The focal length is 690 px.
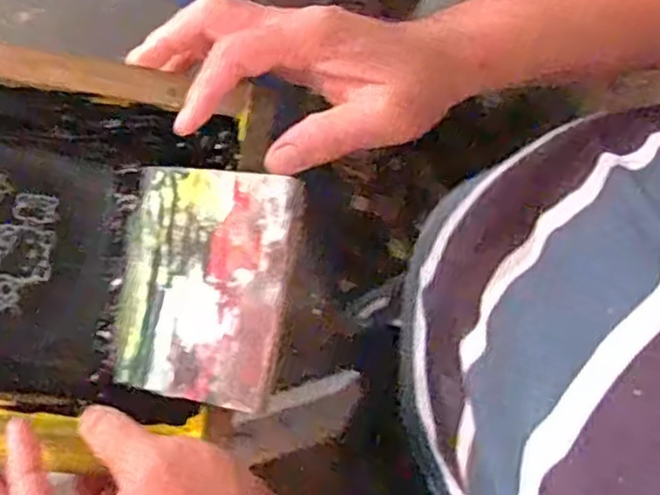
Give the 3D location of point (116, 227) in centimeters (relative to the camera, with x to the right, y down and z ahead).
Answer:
(-12.8, -1.1, 39.9)

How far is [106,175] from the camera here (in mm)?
397

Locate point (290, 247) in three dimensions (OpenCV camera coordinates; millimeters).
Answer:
(-23, 0, 374)

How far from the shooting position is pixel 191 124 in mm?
351

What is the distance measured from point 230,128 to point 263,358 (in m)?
0.133

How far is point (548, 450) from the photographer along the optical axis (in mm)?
316

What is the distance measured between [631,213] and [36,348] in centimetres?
32.1

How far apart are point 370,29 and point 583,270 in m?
0.154

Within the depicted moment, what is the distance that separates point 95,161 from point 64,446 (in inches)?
6.40

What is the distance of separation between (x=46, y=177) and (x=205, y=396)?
156mm

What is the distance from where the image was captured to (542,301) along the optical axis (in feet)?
1.243

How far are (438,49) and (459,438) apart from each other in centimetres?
20.7

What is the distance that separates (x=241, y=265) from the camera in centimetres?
37.7

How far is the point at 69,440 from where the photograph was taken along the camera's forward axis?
14.83 inches

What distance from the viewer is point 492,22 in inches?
15.32

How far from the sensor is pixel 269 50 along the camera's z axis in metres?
0.343

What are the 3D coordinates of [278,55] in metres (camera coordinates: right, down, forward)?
(-0.027, -0.098, 0.347)

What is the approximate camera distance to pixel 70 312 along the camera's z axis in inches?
15.73
